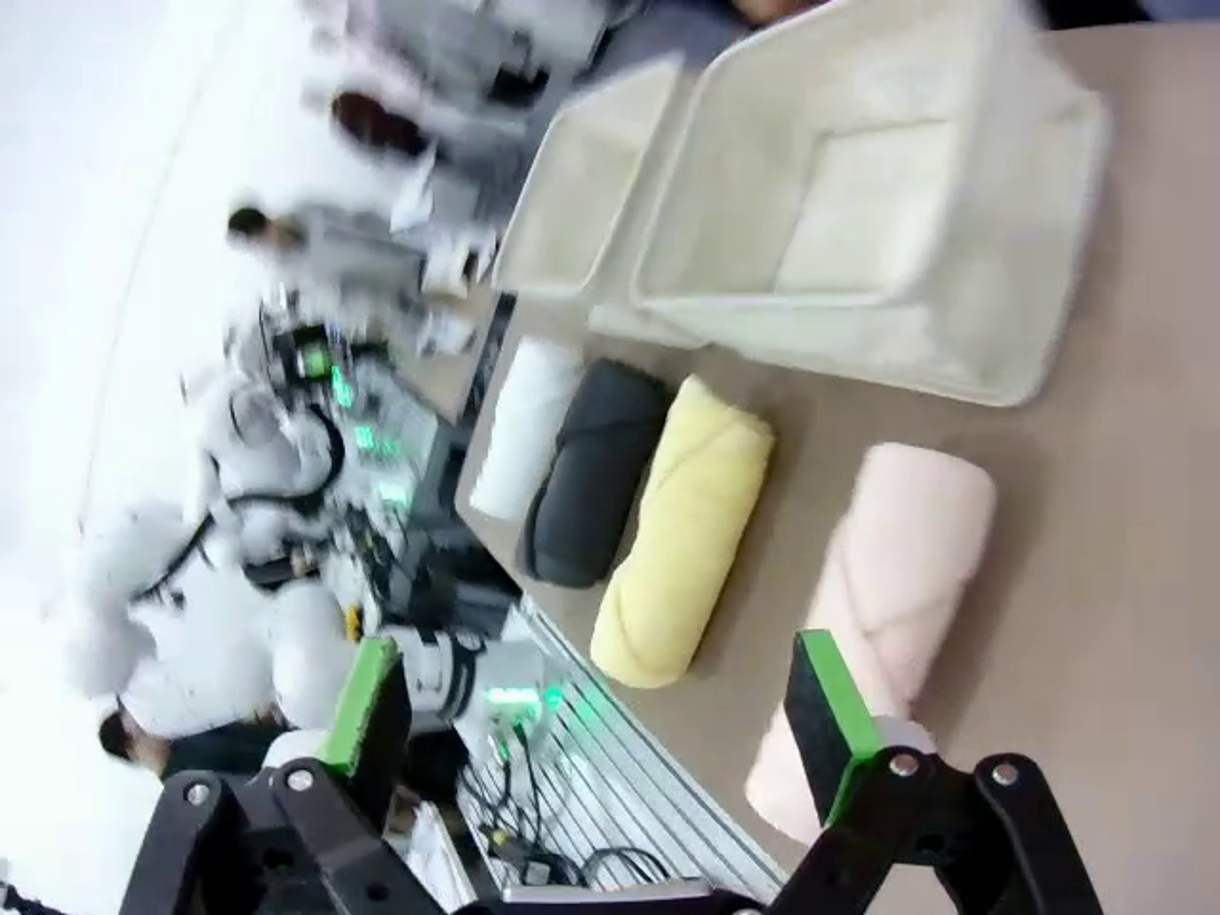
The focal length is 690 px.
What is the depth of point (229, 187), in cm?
410.0
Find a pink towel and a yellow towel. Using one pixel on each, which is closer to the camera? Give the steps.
Pink towel: at (904, 551), depth ≈ 31.5 cm
Yellow towel: at (710, 466), depth ≈ 47.1 cm
Compare the depths: 31.5 < 47.1
Closer: pink towel
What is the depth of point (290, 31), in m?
3.798
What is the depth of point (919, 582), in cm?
31.1
